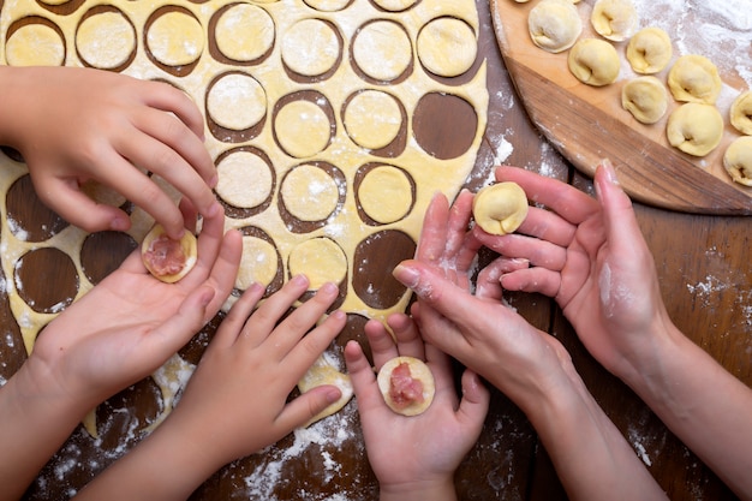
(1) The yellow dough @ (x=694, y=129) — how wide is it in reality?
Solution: 38 millimeters
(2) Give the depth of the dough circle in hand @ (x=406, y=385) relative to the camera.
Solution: 701 millimeters
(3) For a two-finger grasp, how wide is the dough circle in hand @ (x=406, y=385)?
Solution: 41 millimeters
